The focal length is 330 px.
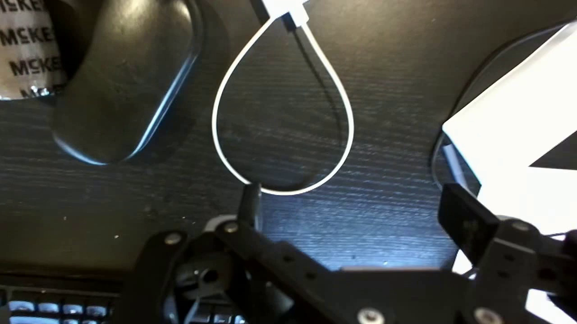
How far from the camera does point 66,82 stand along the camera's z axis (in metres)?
0.275

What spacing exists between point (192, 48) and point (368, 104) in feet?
0.553

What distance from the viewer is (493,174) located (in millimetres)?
361

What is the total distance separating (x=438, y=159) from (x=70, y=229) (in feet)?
1.289

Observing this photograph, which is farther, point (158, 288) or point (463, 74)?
point (463, 74)

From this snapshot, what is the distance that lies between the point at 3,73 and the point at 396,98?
1.044 feet

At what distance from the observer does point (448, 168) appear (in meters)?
0.358

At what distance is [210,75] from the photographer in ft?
0.977

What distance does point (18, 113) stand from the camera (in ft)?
0.966

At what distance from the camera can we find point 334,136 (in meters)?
0.331

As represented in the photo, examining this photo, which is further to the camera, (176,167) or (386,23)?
(176,167)

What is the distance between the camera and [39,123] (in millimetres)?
300

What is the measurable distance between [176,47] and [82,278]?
0.274 m

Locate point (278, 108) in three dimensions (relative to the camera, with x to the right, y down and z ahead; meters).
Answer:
(-0.011, -0.052, 0.315)

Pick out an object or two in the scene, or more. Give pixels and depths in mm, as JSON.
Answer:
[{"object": "mouse", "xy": [126, 85], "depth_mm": 280}, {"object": "lettered packet", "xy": [29, 50], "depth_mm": 239}, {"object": "desk", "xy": [396, 81], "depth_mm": 316}]

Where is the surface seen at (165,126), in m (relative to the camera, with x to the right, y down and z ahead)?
(-0.117, -0.034, 0.311)

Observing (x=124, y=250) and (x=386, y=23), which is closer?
(x=386, y=23)

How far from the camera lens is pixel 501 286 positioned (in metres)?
0.079
